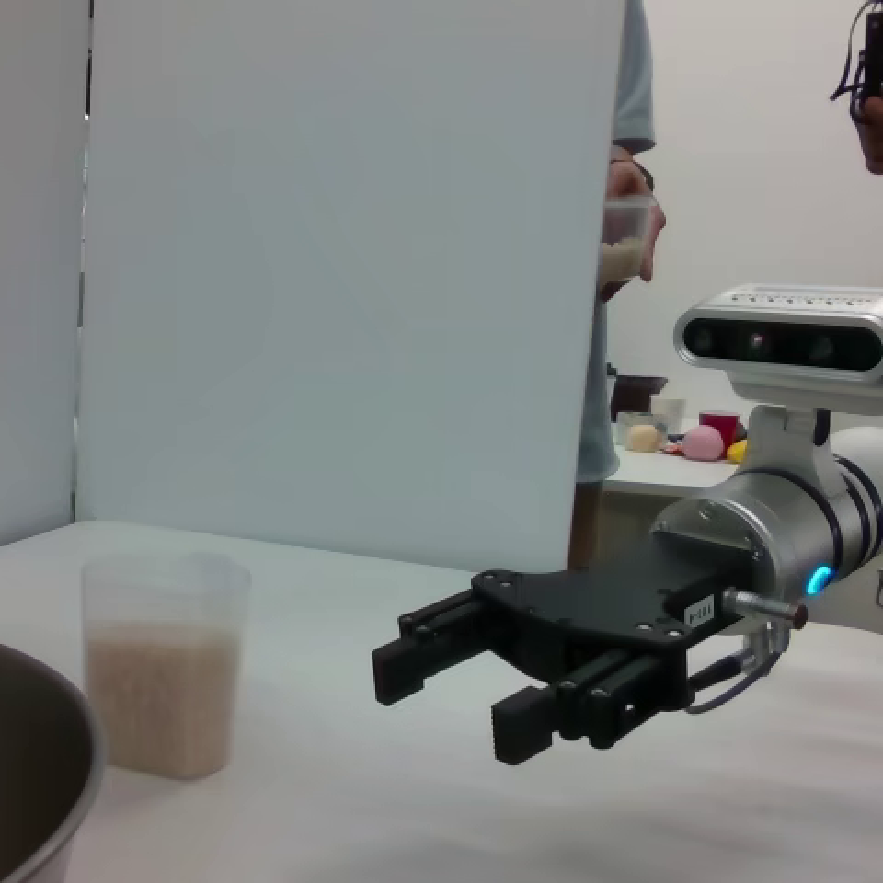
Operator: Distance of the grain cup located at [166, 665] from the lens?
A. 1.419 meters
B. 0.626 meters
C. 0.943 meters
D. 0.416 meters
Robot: D.
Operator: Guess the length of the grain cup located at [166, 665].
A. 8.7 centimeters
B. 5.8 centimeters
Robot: A.
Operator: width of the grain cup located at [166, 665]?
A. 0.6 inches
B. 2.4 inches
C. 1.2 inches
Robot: B.
